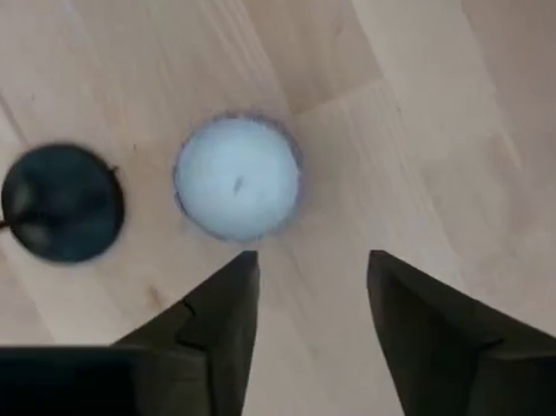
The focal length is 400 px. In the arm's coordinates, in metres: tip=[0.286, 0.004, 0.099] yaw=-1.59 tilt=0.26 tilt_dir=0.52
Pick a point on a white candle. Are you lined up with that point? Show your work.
White candle: pixel (240, 176)
Spot straight below the gripper: (318, 207)
Gap right in the image ~ -0.034 m
Gap up in the image ~ 0.018 m
Image right, in the arm's axes = (cos(yaw), sin(yaw)) = (cos(-1.59), sin(-1.59)) = (-0.019, -1.000)
Image up, in the arm's axes = (-sin(yaw), cos(yaw)) = (1.000, -0.019)
Move = gap right * image right + gap up * image up = -0.034 * (-0.019, -1.000) + 0.018 * (1.000, -0.019) = (0.019, 0.034) m
Goal = tip + move = (0.286, 0.004) + (0.019, 0.034) = (0.305, 0.038) m
Distance to move = sqrt(0.019**2 + 0.034**2) = 0.039 m
Lined up (within 0.02 m)? 0.039 >= 0.02, so no
